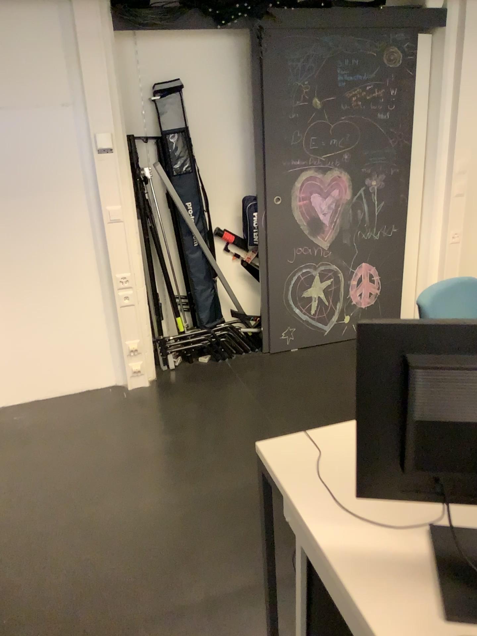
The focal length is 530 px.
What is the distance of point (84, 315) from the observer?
3174 millimetres

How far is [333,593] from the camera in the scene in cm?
101

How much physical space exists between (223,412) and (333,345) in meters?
1.14

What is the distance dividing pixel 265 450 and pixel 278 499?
375 millimetres

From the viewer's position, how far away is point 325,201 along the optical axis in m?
3.43

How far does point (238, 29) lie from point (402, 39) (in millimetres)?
1008

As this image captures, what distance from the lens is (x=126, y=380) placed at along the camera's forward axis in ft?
11.0

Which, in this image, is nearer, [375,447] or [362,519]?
[375,447]

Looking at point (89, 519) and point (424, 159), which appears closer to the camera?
point (89, 519)

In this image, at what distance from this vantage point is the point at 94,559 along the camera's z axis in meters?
2.01

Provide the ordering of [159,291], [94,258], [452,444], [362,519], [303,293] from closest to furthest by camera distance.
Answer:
[452,444] < [362,519] < [94,258] < [159,291] < [303,293]

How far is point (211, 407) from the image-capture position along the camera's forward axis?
304cm

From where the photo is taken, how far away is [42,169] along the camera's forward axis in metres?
2.84

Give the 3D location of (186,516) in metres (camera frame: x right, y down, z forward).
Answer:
(-0.21, 0.86, 2.20)

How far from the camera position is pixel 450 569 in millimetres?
966

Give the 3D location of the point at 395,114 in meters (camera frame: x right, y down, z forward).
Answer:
(1.01, -1.26, 3.38)

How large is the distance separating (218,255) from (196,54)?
49.9 inches

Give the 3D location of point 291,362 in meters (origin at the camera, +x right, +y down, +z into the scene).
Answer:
(0.36, 0.35, 3.55)

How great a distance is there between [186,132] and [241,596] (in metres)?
2.56

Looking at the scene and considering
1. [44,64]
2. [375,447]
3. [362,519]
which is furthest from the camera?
[44,64]

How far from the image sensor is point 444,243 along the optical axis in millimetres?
3730

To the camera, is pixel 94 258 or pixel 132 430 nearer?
pixel 132 430

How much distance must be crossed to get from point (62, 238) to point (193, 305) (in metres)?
0.99
